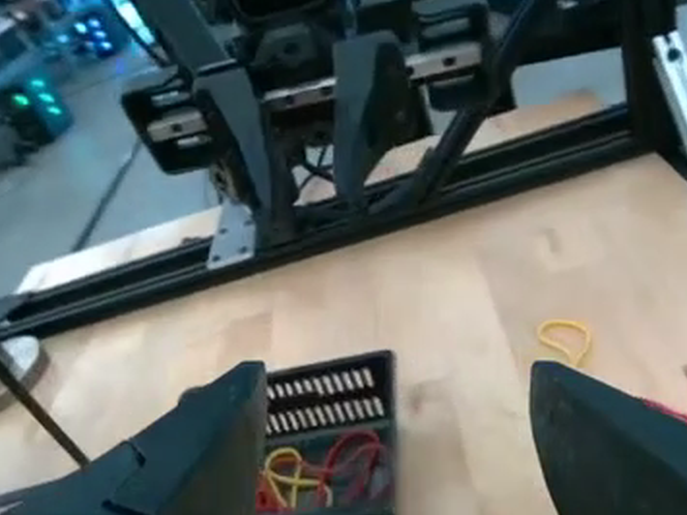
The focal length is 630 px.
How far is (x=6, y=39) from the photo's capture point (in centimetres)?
475.1

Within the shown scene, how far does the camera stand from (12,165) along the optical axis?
14.843 ft

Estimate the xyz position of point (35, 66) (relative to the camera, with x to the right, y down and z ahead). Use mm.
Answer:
(-2346, -1451, 4761)

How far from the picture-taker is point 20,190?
4.00 meters

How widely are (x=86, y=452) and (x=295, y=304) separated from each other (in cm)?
21.5

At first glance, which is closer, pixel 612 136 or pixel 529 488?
pixel 529 488

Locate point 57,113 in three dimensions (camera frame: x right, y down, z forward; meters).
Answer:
(-2.149, -1.080, 4.685)

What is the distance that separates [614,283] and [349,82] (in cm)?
28.6

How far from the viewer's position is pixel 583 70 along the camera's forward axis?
0.79 meters

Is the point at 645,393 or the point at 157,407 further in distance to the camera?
the point at 157,407

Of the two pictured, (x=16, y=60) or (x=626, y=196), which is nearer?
(x=626, y=196)

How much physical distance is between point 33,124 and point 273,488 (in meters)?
4.85

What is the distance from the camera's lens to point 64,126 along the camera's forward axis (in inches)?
188.70

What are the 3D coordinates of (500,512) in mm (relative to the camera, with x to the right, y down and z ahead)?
(88, 143, 348)

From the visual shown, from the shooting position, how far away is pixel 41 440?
539 mm

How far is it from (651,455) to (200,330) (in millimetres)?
551

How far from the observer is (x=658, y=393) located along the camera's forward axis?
1.234ft

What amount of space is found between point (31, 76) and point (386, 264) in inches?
192.48

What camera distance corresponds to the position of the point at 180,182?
327.5cm

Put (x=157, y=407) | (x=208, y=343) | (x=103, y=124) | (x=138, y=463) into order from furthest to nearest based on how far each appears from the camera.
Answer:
(x=103, y=124), (x=208, y=343), (x=157, y=407), (x=138, y=463)

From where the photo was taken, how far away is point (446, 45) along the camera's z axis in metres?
0.30

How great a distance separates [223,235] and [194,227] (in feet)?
0.35

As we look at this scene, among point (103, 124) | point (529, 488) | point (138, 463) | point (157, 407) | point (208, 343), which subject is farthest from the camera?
point (103, 124)
